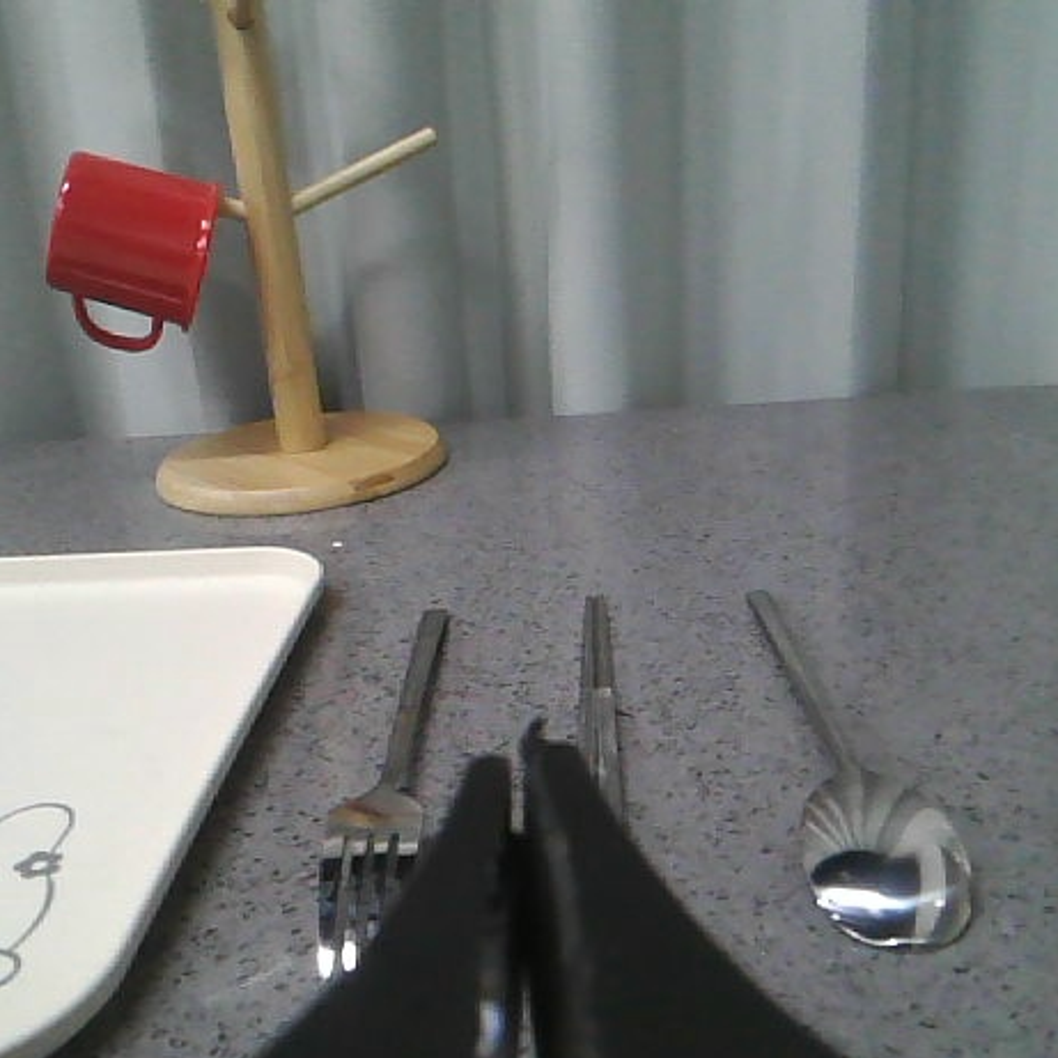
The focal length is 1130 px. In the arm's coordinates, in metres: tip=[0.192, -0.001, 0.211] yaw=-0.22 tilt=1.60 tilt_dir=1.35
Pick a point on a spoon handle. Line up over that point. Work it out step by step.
Spoon handle: pixel (811, 689)
Where the gripper would land: below the image
Gap right in the image ≈ 0.081 m
Gap up in the image ≈ 0.212 m
Image right, in the arm's axes = (cos(yaw), sin(yaw)) = (cos(-0.22), sin(-0.22)) = (0.976, -0.218)
Image up, in the arm's axes = (-sin(yaw), cos(yaw)) = (0.218, 0.976)
Move = gap right · image right + gap up · image up = 0.081 · (0.976, -0.218) + 0.212 · (0.218, 0.976) = (0.125, 0.189) m
New position = tip + move = (0.192, -0.001) + (0.125, 0.189) = (0.317, 0.188) m
Distance to move = √(0.125² + 0.189²) = 0.227 m
Lined up before the move (within 0.02 m)? 0.227 ≥ 0.02, so no
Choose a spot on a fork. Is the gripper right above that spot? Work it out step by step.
Fork: pixel (370, 831)
Where the gripper would land: below the image
Gap right in the image ≈ -0.044 m
Gap up in the image ≈ 0.131 m
Image right, in the arm's axes = (cos(yaw), sin(yaw)) = (cos(-0.22), sin(-0.22)) = (0.976, -0.218)
Image up, in the arm's axes = (-sin(yaw), cos(yaw)) = (0.218, 0.976)
Move = gap right · image right + gap up · image up = -0.044 · (0.976, -0.218) + 0.131 · (0.218, 0.976) = (-0.014, 0.137) m
New position = tip + move = (0.192, -0.001) + (-0.014, 0.137) = (0.178, 0.136) m
Distance to move = √((-0.014)² + 0.137²) = 0.138 m
Lined up (within 0.02 m)? 0.138 ≥ 0.02, so no
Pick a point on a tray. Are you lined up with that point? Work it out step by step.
Tray: pixel (14, 733)
Where the gripper would land: below the image
Gap right in the image ≈ -0.165 m
Gap up in the image ≈ 0.211 m
Image right, in the arm's axes = (cos(yaw), sin(yaw)) = (cos(-0.22), sin(-0.22)) = (0.976, -0.218)
Image up, in the arm's axes = (-sin(yaw), cos(yaw)) = (0.218, 0.976)
Move = gap right · image right + gap up · image up = -0.165 · (0.976, -0.218) + 0.211 · (0.218, 0.976) = (-0.115, 0.242) m
New position = tip + move = (0.192, -0.001) + (-0.115, 0.242) = (0.077, 0.241) m
Distance to move = √((-0.115)² + 0.242²) = 0.268 m
Lined up (within 0.02 m)? 0.268 ≥ 0.02, so no
